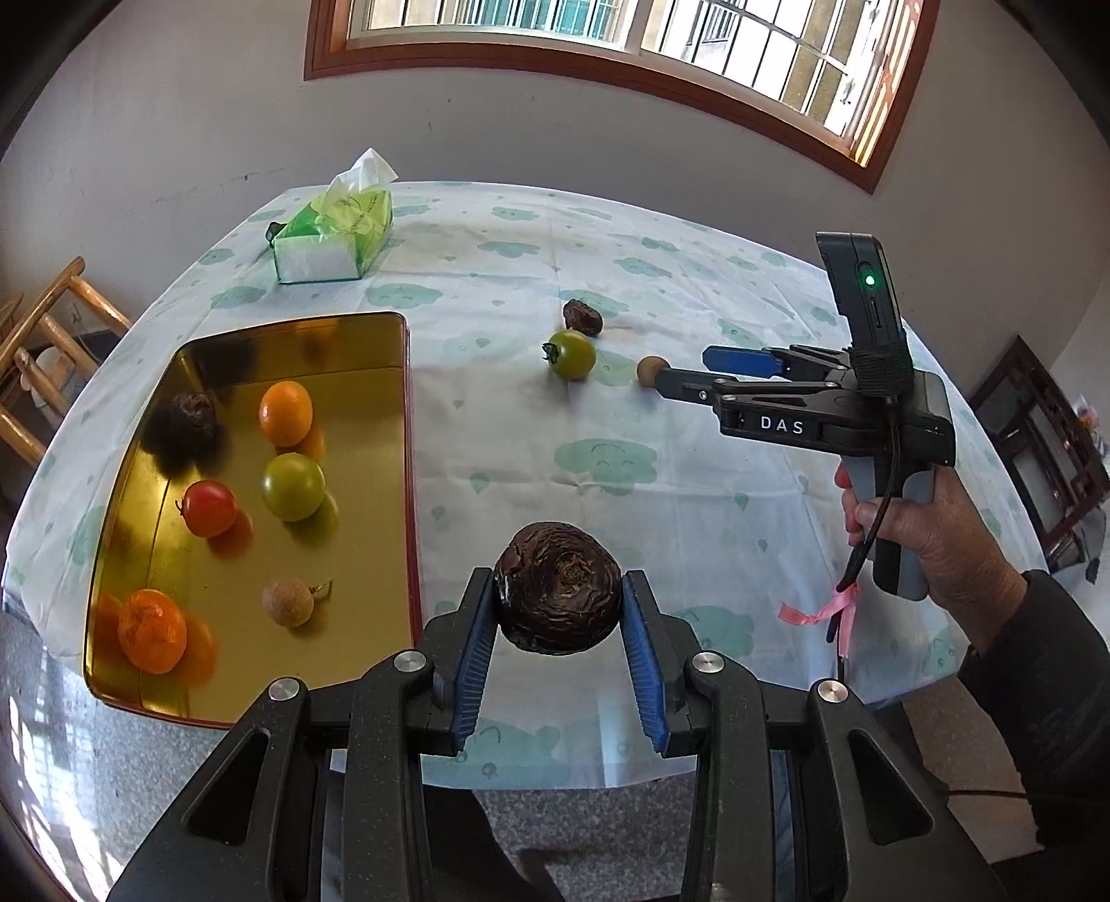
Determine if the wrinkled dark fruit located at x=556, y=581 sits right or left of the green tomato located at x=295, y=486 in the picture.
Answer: Right.
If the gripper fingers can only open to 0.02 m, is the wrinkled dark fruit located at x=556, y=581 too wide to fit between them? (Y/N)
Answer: Y.
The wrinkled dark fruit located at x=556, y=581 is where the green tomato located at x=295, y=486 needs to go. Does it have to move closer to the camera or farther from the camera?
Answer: Closer.
